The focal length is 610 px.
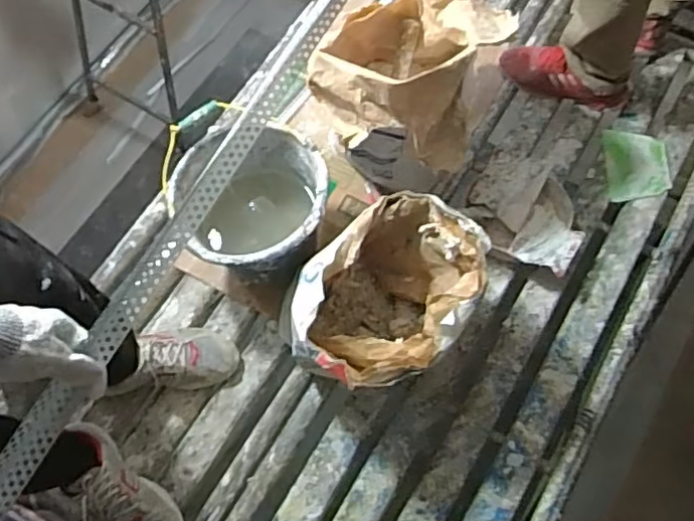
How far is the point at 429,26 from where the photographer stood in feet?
3.500

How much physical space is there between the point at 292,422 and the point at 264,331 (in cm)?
18.3

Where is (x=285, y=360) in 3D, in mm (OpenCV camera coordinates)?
(-119, 193, 1180)

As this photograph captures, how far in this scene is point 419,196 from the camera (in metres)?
1.014

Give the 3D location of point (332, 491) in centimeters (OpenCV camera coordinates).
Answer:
(-2.6, 40.7, 107.8)

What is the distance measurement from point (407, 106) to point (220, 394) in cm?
63.1

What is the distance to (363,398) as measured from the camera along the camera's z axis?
112.9 cm

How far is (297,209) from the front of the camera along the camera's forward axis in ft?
3.939

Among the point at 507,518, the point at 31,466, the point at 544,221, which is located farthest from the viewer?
the point at 544,221

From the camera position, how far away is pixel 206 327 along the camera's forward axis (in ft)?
3.882

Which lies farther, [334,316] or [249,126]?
[334,316]

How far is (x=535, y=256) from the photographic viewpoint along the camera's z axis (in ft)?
3.754

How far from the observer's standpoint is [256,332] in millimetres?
1185

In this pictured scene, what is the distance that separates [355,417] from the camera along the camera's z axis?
1117mm

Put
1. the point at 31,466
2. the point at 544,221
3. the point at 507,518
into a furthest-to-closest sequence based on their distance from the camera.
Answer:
the point at 544,221 > the point at 507,518 > the point at 31,466

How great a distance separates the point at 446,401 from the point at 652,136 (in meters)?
0.731

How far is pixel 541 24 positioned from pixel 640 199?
1.596 ft

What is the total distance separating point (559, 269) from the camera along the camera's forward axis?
113.8 centimetres

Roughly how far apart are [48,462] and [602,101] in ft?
4.240

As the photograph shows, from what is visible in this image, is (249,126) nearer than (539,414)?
Yes

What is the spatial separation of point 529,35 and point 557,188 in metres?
0.432

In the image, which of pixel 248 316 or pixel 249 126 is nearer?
pixel 249 126

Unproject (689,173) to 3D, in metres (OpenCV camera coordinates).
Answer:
(0.713, -0.181, 1.271)
